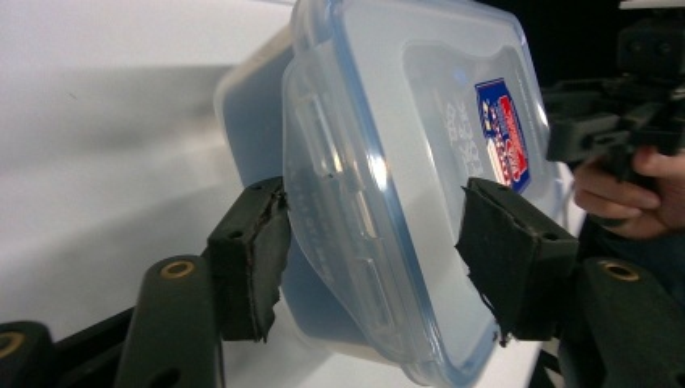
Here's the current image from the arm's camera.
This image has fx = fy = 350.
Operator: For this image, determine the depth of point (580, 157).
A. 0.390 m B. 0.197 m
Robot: B
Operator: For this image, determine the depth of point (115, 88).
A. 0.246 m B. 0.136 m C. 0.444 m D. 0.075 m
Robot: B
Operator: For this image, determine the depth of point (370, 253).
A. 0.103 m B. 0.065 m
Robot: A
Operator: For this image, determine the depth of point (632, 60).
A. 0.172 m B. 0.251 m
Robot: B
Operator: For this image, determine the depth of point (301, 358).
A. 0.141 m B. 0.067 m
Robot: A
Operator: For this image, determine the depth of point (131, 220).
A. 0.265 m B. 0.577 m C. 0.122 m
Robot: C
